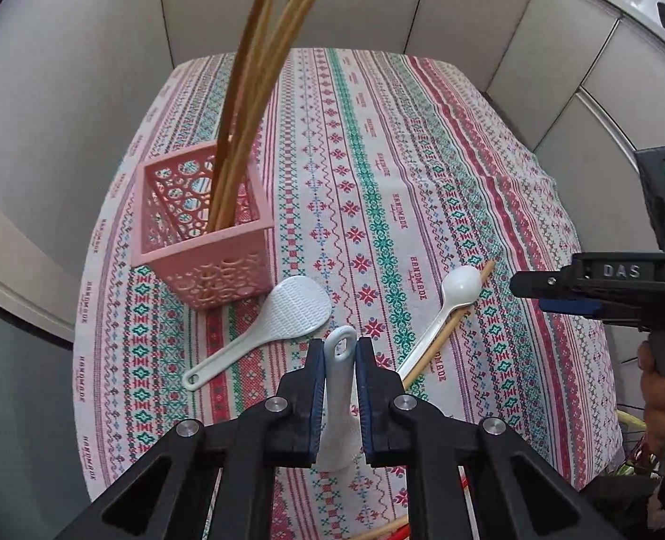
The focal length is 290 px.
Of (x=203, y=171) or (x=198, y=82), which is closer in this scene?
(x=203, y=171)

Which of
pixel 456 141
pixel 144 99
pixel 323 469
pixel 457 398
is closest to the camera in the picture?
pixel 323 469

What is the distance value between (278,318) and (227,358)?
0.164ft

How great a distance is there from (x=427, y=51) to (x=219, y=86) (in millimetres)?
826

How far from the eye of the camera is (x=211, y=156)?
0.17 m

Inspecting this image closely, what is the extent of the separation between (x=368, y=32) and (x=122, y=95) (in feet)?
2.49

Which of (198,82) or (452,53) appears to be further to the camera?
(452,53)

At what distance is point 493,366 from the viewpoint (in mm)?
221

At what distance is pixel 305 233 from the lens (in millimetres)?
255

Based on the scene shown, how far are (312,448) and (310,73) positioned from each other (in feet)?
1.60

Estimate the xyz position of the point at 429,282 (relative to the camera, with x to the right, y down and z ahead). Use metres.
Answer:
(0.086, 0.011, 0.248)

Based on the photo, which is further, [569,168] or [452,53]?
[452,53]

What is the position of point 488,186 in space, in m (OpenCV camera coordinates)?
(0.191, -0.104, 0.309)

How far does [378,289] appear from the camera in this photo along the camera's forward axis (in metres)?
0.24

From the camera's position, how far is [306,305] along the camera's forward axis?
22.1 cm

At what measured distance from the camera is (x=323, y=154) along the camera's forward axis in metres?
0.31

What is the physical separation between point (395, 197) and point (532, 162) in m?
0.29

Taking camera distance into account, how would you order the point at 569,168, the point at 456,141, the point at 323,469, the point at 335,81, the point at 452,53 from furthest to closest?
the point at 452,53
the point at 569,168
the point at 335,81
the point at 456,141
the point at 323,469

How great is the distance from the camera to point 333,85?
15.00 inches

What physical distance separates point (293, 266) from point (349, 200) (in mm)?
87

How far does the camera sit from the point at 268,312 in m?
0.21

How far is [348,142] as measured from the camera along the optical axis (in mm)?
322

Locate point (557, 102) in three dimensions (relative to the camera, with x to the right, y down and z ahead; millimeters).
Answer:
(704, -536, 591)
